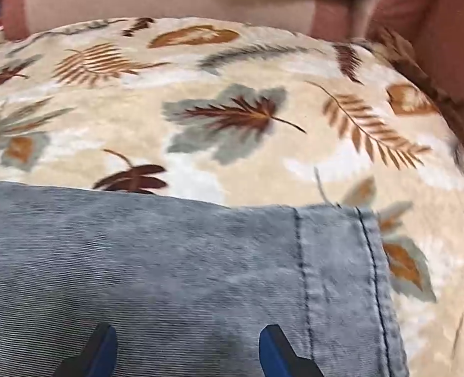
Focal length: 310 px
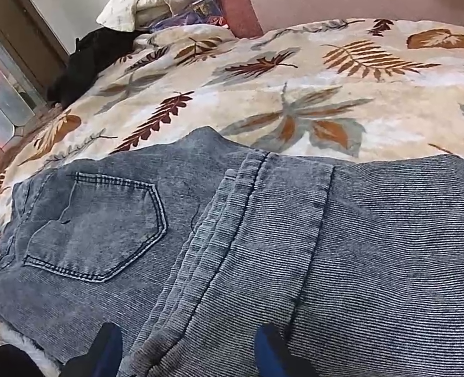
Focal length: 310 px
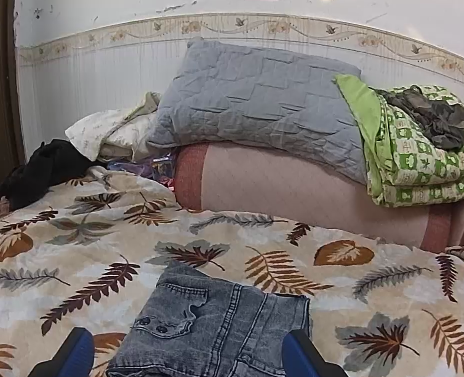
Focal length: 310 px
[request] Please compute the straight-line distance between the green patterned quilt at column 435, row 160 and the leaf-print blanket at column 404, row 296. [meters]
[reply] Around 0.32 meters.
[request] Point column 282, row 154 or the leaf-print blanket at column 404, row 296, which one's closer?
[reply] The leaf-print blanket at column 404, row 296 is closer.
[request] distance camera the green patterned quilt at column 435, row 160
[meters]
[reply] Around 0.59 meters.
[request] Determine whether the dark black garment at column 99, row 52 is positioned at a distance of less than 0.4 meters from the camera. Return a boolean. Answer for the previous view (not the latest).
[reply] false
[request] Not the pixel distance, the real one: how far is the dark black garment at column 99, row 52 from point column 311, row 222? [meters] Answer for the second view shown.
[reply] It comes to 0.85 meters.
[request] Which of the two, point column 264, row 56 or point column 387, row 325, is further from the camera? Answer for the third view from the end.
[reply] Farther: point column 264, row 56
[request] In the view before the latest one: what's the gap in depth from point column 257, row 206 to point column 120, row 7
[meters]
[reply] About 0.53 meters.
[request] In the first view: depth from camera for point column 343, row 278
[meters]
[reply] I'd estimate 0.18 meters.
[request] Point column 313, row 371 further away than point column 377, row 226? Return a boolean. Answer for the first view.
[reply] false
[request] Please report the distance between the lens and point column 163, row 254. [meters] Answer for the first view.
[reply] 0.18 meters, roughly.
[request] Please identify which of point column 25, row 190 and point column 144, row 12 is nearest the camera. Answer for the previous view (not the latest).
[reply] Point column 25, row 190.
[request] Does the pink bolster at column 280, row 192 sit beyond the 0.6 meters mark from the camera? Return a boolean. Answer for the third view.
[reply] true
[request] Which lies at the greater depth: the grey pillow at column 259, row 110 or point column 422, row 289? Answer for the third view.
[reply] Farther: the grey pillow at column 259, row 110
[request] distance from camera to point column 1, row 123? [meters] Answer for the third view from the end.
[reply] That's 0.28 meters.
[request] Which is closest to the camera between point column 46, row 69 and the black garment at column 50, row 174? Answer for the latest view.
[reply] I'd say the black garment at column 50, row 174.
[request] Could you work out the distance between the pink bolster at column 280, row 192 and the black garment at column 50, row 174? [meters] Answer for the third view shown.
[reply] Roughly 0.67 meters in a straight line.
